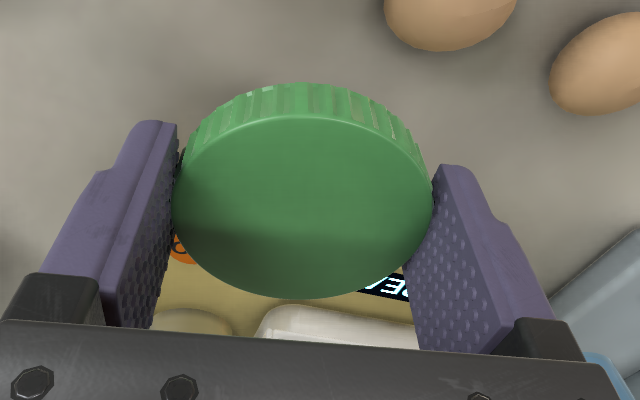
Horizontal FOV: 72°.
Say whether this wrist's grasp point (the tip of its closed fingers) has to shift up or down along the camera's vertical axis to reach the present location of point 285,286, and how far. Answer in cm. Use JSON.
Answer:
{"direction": "down", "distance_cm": 2.9}

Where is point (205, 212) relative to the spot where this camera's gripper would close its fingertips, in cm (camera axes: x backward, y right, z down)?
(1.5, -2.5, 0.5)

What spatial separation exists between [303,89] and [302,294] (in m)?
0.069

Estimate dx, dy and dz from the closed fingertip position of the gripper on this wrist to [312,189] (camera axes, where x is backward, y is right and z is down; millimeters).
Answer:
(19, 3, -1)

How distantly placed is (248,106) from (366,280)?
67mm

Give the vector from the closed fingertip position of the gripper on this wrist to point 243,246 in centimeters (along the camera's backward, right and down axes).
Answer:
(0.5, -1.7, 1.5)

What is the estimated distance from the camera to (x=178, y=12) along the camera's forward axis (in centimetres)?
20.7

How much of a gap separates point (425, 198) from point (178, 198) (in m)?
0.064

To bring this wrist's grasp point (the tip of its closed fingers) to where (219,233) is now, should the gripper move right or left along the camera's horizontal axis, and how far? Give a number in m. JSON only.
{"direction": "left", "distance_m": 0.023}

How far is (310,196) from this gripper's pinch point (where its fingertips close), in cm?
1.8

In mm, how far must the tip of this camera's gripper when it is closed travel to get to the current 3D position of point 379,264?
32

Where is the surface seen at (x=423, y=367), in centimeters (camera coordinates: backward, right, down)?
(-6.8, 1.6, 2.6)

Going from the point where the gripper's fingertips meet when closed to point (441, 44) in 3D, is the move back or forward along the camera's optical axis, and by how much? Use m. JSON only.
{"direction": "forward", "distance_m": 0.052}

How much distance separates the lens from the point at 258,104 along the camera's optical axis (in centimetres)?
10.3

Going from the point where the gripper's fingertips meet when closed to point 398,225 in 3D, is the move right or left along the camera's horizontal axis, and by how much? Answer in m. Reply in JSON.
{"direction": "right", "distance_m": 0.027}

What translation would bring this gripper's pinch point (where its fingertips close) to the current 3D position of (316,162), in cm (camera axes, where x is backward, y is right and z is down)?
(2.5, 0.4, -0.7)

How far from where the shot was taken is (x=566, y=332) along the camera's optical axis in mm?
86

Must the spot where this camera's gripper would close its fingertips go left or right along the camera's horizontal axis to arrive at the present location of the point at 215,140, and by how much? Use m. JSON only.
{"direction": "left", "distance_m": 0.019}

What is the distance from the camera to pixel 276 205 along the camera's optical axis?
0.116 meters

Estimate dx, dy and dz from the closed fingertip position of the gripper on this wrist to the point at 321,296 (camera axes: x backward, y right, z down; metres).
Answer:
(-0.013, 0.006, 0.033)
